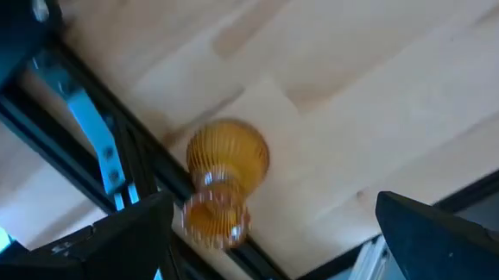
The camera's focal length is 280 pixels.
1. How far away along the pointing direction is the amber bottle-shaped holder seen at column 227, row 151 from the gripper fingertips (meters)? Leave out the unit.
0.115
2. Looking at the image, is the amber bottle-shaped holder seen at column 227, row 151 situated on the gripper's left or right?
left
